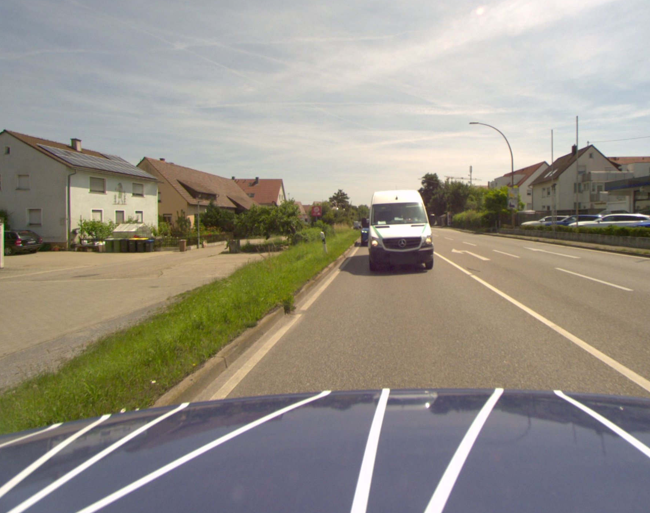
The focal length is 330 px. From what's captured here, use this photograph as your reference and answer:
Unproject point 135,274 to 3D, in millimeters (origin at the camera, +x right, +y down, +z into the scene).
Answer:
(-8232, 683, 17197)

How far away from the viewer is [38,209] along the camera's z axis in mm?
30366

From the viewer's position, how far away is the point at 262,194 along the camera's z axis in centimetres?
7961

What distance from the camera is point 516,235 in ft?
76.9

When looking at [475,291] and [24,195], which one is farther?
[24,195]

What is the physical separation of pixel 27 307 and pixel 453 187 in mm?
64351

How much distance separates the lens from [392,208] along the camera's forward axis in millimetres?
10624

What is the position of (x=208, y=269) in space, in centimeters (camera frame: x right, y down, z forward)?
(-515, 52, 1711)

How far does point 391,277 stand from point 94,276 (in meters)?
14.2

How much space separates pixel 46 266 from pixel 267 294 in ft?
68.3

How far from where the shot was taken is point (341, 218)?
52198mm

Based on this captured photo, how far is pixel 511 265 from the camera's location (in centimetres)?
1040

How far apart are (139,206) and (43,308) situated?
2964 centimetres

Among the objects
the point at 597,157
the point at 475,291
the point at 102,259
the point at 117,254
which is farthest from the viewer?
the point at 597,157

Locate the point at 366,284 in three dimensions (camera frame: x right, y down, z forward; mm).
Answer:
(1173, 710, 8822)

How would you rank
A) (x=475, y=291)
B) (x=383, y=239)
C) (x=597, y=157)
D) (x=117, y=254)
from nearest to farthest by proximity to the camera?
(x=475, y=291)
(x=383, y=239)
(x=117, y=254)
(x=597, y=157)

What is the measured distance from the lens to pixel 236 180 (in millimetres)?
83017

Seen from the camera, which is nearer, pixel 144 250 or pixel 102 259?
pixel 102 259

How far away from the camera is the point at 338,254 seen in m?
14.7

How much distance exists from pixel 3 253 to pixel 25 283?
5.23 meters

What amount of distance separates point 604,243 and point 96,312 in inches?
756

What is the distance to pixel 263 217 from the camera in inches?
982

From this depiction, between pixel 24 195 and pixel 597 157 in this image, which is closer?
pixel 24 195
